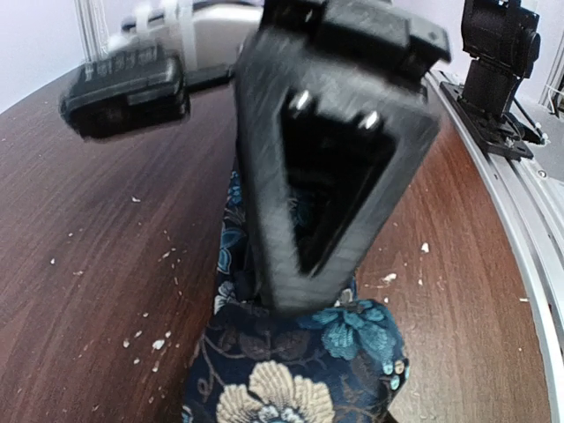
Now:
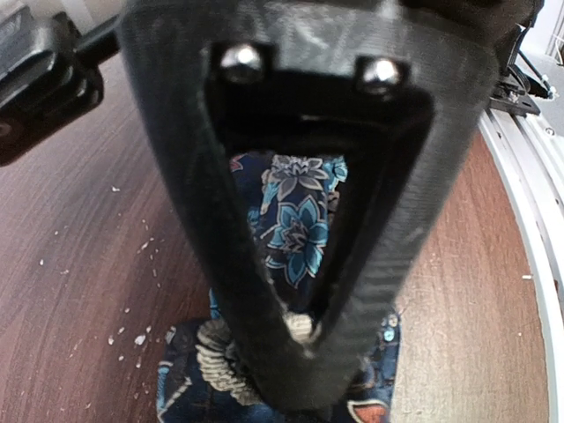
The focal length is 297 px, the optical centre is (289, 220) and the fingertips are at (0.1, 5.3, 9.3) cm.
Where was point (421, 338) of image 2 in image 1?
[433, 351]
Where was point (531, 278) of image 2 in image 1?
[528, 301]
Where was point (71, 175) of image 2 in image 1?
[89, 182]
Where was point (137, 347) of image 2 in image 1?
[155, 351]
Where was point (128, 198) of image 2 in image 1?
[148, 209]
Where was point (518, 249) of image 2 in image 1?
[515, 276]
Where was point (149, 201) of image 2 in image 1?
[170, 214]
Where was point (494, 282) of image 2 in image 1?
[495, 303]
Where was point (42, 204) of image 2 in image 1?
[56, 206]
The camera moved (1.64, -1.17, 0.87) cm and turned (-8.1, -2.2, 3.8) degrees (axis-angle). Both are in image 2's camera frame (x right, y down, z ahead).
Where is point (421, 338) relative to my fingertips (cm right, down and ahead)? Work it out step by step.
In image 1: (433, 351)
Lens distortion: too large to triangulate
Depth by eye: about 10.7 cm
Right of the camera: about 5.4 cm
Down from the camera: about 4.9 cm
Offset = (right, down, depth) - fingertips = (5.4, 4.9, 10.7) - (0.1, 5.3, 9.3) = (5.3, -0.4, 1.4) cm
Between the fingers? no
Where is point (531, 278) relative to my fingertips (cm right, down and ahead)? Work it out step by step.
In image 1: (528, 301)
Lens distortion: too large to triangulate
Depth by eye: about 11.7 cm
Right of the camera: about 12.6 cm
Down from the camera: about 3.0 cm
Offset = (right, down, depth) - fingertips = (12.6, 3.0, 11.7) - (0.1, 5.3, 9.3) = (12.5, -2.3, 2.4) cm
Between the fingers? no
